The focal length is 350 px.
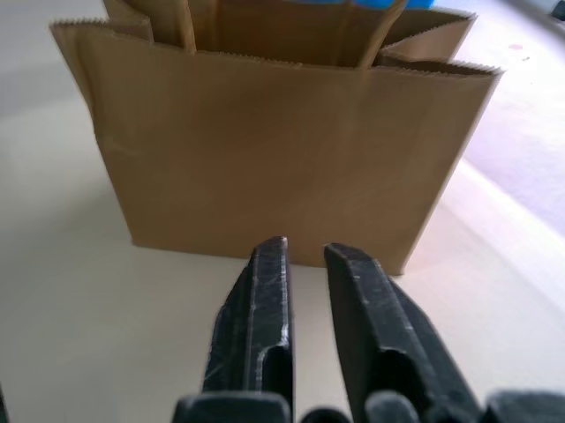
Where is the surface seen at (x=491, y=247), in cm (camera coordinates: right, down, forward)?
(16.1, 2.7, 26.1)

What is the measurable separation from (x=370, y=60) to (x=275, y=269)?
0.121m

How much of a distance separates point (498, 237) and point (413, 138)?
15.7cm

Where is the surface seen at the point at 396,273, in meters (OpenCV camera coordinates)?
(0.081, 0.043, 0.237)

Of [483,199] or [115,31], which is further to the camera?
[483,199]

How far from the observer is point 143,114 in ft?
0.553

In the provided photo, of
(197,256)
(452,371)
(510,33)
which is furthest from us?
(510,33)

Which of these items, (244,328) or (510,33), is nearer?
(244,328)

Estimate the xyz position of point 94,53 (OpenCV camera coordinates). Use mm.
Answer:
(-80, -70, 152)

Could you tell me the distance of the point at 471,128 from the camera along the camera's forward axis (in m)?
0.160

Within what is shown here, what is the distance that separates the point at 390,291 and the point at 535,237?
267 mm

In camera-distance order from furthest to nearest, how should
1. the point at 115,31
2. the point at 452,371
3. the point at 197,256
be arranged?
the point at 197,256
the point at 115,31
the point at 452,371

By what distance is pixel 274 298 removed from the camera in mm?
66

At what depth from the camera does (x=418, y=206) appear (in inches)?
7.58

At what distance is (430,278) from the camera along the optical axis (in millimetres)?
242

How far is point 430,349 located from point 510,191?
292 mm

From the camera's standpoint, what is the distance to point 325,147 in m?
0.170

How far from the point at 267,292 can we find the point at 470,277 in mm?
228

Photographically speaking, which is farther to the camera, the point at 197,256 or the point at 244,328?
the point at 197,256

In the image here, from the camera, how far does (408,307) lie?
0.219 feet

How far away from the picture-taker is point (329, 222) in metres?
0.201

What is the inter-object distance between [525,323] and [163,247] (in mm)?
248

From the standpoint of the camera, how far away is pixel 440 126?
0.160m
